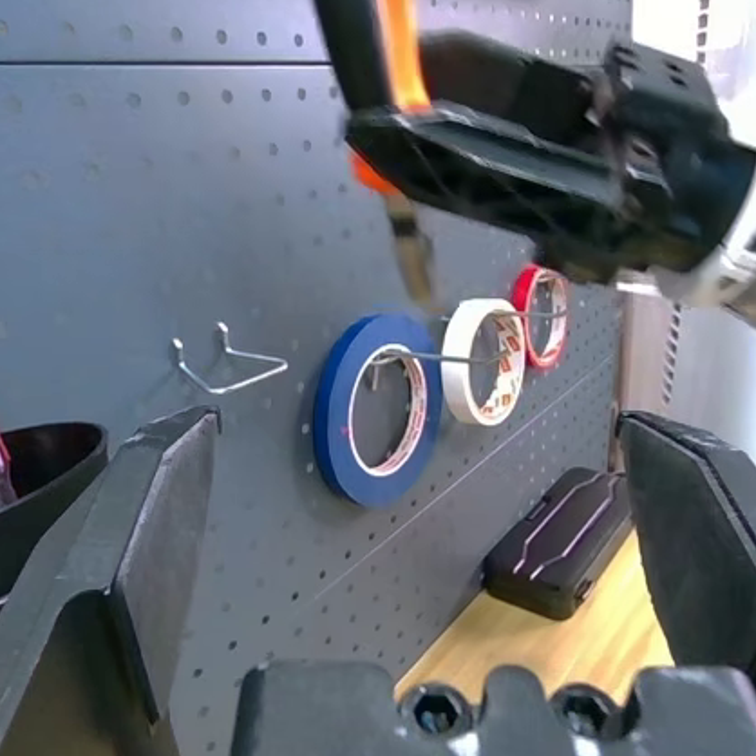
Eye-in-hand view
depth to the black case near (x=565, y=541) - 61.4 cm
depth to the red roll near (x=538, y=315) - 59.8 cm
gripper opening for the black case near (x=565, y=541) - 8.1 cm
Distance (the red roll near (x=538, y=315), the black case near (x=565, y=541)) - 19.6 cm
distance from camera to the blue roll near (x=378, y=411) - 43.8 cm
